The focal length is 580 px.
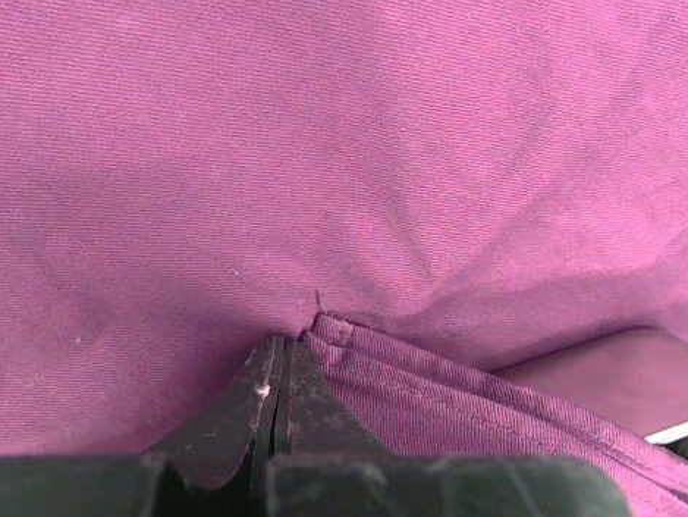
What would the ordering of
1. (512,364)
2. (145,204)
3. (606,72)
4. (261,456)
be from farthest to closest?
(512,364) → (606,72) → (145,204) → (261,456)

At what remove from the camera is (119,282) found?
0.122 metres

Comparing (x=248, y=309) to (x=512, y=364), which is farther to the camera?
(x=512, y=364)

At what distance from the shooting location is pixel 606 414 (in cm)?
15.1

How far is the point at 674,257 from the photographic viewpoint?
0.171 m

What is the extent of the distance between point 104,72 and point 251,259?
4.8 centimetres

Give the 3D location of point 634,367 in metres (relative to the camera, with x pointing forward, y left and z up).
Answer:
(0.165, -0.082, -0.031)

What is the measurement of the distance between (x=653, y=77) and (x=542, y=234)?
0.145 feet

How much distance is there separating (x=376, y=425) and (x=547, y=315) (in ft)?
0.201

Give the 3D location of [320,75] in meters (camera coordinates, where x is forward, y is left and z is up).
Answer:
(0.117, 0.005, 0.037)

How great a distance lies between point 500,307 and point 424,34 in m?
0.075

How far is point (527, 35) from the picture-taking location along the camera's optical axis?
12.8 centimetres

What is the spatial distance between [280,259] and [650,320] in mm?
121

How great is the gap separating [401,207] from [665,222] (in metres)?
0.080

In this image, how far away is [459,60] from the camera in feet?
0.412

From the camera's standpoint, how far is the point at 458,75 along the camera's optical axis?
0.416 feet

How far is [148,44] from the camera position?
104 mm

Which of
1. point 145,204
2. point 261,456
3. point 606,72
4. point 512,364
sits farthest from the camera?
point 512,364

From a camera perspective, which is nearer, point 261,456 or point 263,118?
point 261,456

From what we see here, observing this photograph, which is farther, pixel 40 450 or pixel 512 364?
pixel 512 364

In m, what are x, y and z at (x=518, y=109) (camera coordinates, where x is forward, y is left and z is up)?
(0.135, -0.040, 0.034)

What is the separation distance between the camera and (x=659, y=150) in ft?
0.501

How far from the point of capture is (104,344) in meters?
0.127
